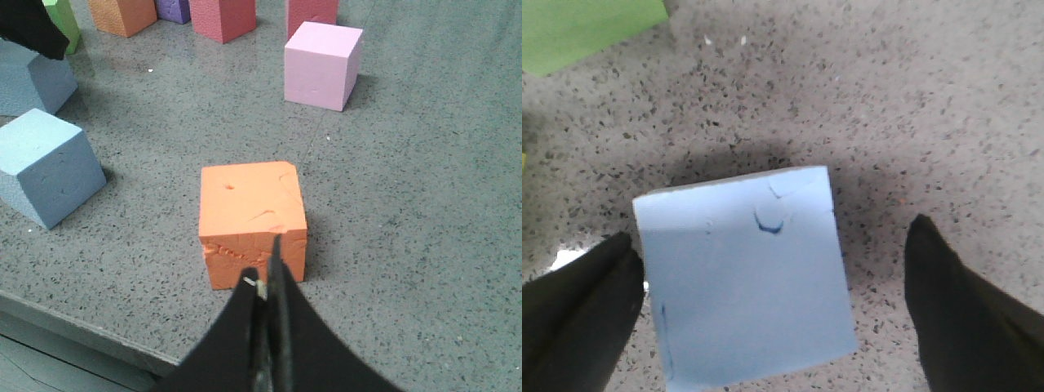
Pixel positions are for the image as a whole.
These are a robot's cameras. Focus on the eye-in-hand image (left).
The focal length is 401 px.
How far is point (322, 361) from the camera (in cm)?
6.9
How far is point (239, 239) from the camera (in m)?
0.23
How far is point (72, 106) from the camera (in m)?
0.43
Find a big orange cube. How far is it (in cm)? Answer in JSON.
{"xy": [252, 222], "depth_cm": 23.5}
